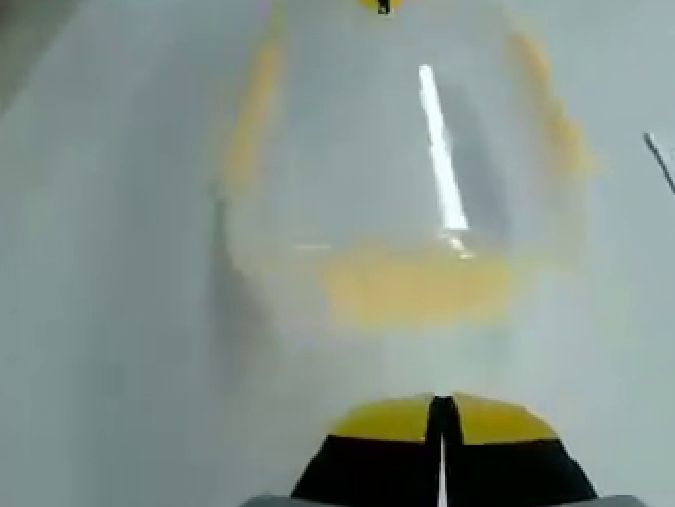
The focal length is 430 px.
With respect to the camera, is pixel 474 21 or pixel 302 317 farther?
pixel 474 21

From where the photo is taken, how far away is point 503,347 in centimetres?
19.3

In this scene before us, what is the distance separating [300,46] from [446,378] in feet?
0.878

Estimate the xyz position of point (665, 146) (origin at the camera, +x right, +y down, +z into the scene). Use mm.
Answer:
(252, -80, 258)

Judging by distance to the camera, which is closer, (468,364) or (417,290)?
(468,364)

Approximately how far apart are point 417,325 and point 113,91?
289mm

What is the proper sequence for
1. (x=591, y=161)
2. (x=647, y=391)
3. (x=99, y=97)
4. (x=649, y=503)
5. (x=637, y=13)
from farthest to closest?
1. (x=637, y=13)
2. (x=99, y=97)
3. (x=591, y=161)
4. (x=647, y=391)
5. (x=649, y=503)

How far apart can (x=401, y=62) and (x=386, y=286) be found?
186mm

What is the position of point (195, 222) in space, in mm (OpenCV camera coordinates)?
(-80, -15, 235)

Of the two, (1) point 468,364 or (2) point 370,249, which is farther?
(2) point 370,249

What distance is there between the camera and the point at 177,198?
24.4 cm

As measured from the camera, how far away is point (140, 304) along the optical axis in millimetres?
211

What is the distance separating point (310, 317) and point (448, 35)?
26.5 centimetres

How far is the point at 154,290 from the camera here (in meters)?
0.215

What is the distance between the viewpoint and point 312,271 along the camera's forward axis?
218 mm

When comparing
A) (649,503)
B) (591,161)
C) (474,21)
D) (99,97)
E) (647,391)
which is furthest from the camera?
(474,21)

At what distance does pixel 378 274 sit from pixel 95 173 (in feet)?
0.656

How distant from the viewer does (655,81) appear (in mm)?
303

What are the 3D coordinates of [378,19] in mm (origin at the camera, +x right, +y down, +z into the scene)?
(28, -202, 337)

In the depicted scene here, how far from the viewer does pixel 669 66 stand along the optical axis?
12.57 inches

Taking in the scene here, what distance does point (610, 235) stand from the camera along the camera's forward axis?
22.1cm

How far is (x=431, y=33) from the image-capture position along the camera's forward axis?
32.6cm

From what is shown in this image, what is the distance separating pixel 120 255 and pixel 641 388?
0.288 metres
